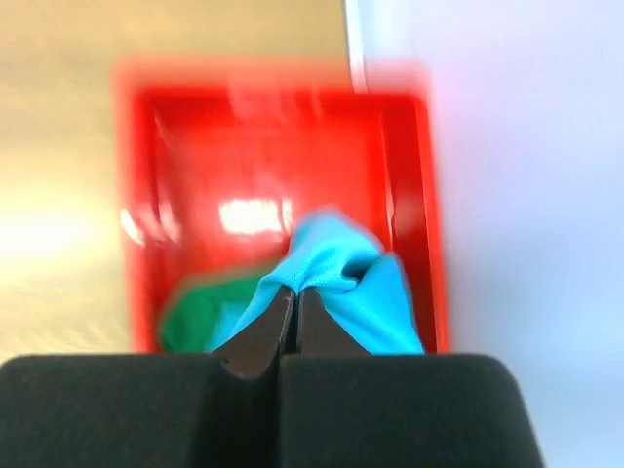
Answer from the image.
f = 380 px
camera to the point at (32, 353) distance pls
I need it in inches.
Depth: 15.2in.

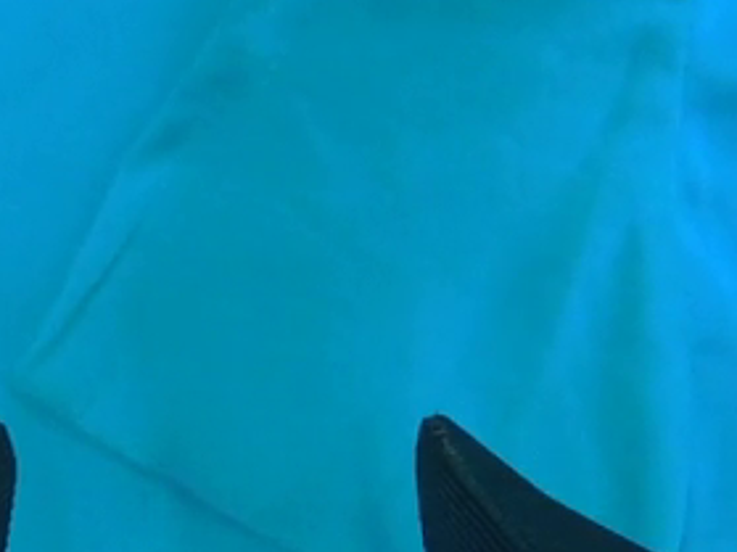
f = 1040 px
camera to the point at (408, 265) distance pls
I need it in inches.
Depth: 8.1in.

